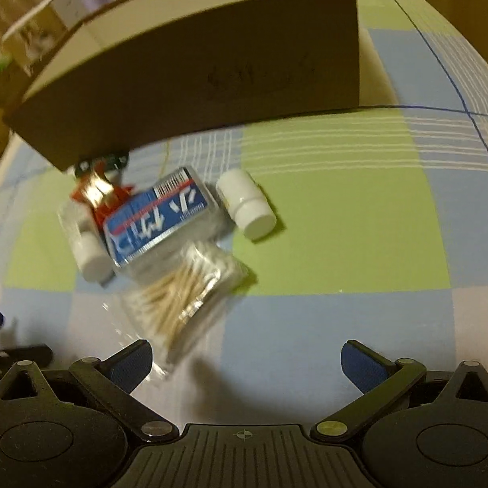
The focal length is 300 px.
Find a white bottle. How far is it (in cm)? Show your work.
Pixel: (241, 195)
Opposite edges: (228, 213), (263, 193)
Span in the image = √((263 − 228)² + (213 − 193)²) = 40 px
Actual span ≈ 2.6 cm
Distance = focal length × actual span / span in the image = 300 × 2.6 / 40 = 19.5 cm
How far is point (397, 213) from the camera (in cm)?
18.5
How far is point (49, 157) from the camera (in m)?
0.272
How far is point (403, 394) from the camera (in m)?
0.069
